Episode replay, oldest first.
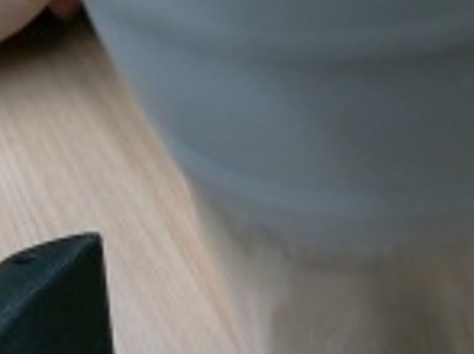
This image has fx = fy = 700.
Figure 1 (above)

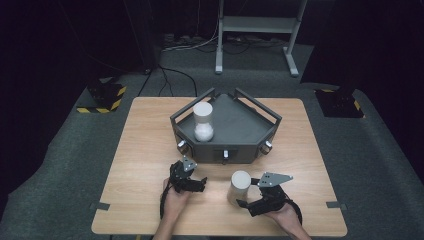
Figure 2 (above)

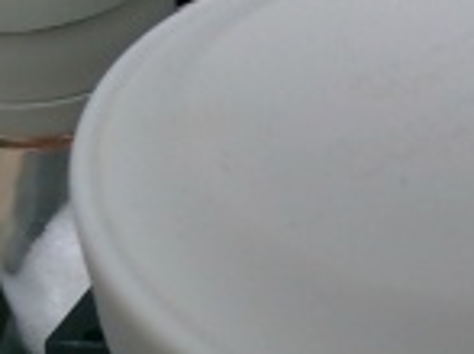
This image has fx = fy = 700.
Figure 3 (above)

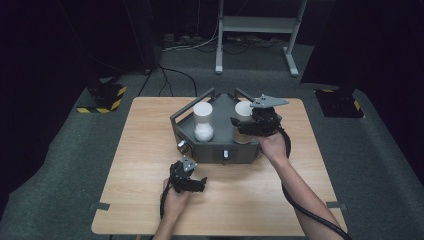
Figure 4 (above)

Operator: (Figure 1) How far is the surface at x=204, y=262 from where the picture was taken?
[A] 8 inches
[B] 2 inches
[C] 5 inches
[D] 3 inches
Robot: [A] 8 inches
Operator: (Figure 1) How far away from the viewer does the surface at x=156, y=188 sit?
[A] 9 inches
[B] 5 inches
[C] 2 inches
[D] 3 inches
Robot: [A] 9 inches
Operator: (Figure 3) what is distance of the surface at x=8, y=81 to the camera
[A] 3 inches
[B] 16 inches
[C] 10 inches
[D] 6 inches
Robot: [D] 6 inches
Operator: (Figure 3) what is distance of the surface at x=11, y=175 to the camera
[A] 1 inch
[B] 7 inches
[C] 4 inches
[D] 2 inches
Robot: [B] 7 inches
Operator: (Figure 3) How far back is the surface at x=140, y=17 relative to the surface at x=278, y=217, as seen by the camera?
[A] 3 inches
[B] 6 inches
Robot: [A] 3 inches
